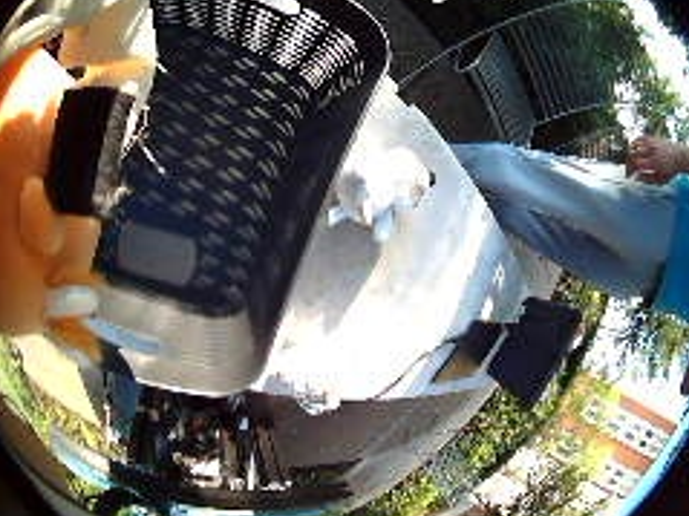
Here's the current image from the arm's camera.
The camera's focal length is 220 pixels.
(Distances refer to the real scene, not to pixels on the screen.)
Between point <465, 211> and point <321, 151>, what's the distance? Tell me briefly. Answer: 399 mm or so.
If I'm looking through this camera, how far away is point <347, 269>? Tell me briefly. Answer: 347 mm or so.
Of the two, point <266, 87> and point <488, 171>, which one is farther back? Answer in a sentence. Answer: Point <488, 171> lies farther out.
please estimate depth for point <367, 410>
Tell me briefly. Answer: 1398 mm or so.
